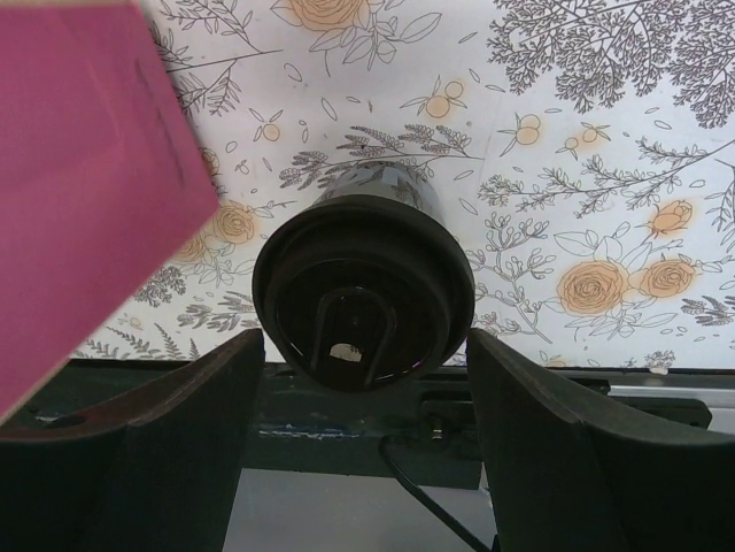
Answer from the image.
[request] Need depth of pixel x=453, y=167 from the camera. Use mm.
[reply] It's about 242 mm away.
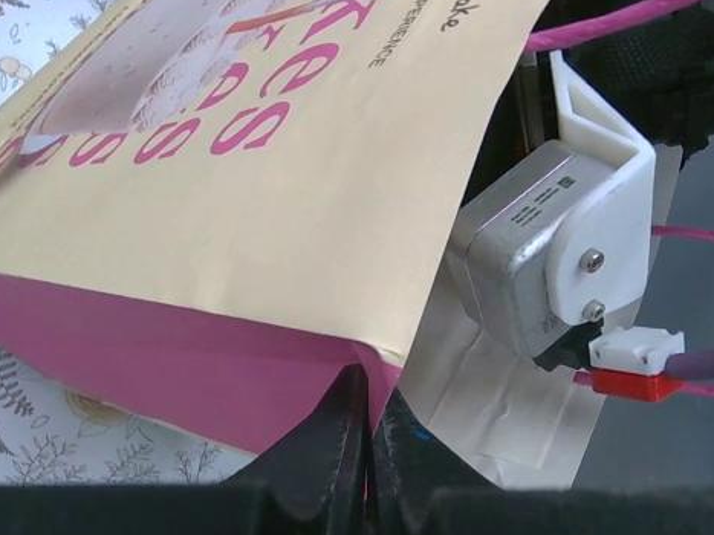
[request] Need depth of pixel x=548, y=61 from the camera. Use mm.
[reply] It's about 165 mm away.
